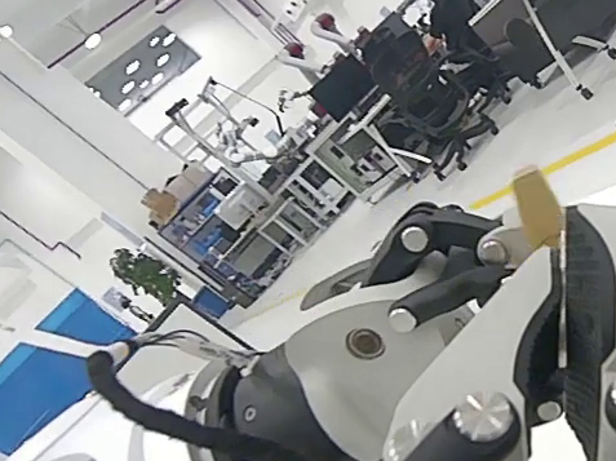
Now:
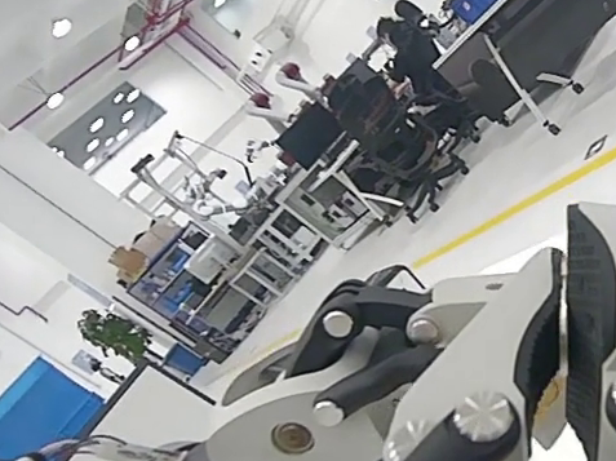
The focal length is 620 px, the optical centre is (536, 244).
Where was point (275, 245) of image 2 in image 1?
[303, 196]
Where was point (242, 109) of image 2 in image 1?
[275, 58]
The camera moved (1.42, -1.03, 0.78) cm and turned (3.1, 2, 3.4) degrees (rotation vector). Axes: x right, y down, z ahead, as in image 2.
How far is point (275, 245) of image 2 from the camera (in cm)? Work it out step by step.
In image 1: (303, 196)
Lens distortion: small
Corrected for the turn = (303, 196) rotated by (-3.1, -2, -3.4) degrees = (277, 244)
Parallax in x = 277 − 275 = 2 px, too small to triangulate
Depth ≈ 622.7 cm
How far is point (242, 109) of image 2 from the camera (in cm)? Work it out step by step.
In image 1: (275, 58)
Lens distortion: too large to triangulate
Depth ≈ 644.0 cm
